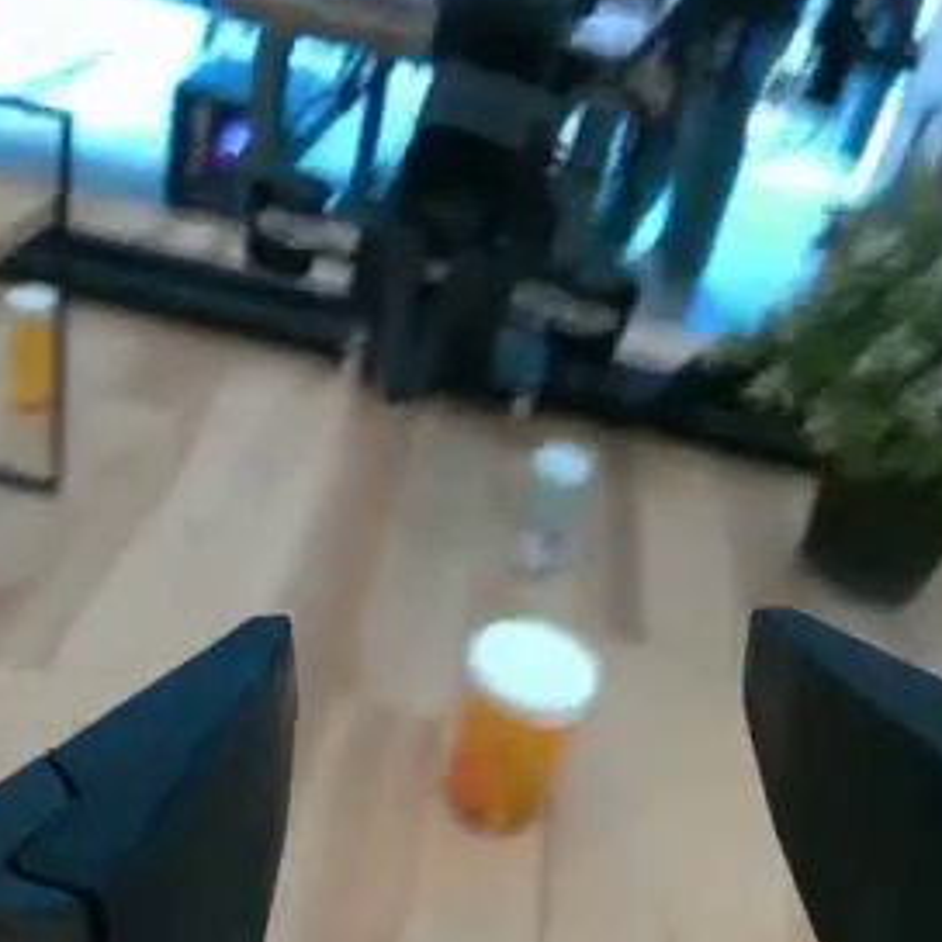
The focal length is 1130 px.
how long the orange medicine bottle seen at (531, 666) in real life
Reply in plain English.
End to end, the orange medicine bottle seen at (531, 666) spans about 0.076 m.
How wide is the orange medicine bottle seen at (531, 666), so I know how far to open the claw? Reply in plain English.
The true width of the orange medicine bottle seen at (531, 666) is 0.037 m.
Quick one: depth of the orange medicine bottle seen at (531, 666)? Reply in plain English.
Looking through the camera, the orange medicine bottle seen at (531, 666) is about 0.388 m away.
